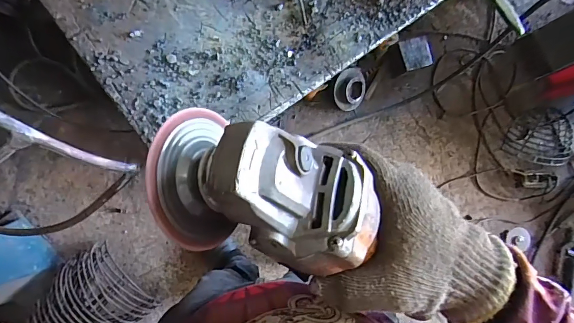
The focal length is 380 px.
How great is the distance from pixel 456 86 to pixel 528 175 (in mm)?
387

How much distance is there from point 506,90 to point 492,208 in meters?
0.431

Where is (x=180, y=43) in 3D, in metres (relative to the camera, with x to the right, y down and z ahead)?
(-0.097, -0.107, 0.346)

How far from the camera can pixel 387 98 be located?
130.2cm

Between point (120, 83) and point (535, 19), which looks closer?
point (120, 83)

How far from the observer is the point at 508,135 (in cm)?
135.0

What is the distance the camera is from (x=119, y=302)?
1.056 meters

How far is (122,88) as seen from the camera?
333 mm

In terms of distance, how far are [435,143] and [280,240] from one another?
124.0cm

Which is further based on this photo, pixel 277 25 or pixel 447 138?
pixel 447 138

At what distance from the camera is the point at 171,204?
216 millimetres

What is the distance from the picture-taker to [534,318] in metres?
0.244

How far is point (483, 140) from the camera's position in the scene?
1334 mm

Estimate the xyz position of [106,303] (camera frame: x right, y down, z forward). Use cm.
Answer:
(-49.1, 38.5, 103.4)

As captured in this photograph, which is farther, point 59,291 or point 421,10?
point 59,291

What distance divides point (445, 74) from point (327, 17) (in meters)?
1.077

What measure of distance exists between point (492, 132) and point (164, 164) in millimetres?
1375

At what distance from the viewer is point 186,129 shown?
222 mm

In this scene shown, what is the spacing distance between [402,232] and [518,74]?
138.6cm

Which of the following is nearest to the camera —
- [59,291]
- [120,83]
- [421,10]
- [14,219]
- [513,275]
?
[513,275]

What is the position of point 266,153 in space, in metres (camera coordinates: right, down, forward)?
(-0.010, -0.004, 0.198)

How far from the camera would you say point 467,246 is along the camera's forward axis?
0.248 meters

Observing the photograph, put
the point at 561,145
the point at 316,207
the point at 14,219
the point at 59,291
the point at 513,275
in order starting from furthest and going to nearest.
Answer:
the point at 561,145
the point at 14,219
the point at 59,291
the point at 513,275
the point at 316,207
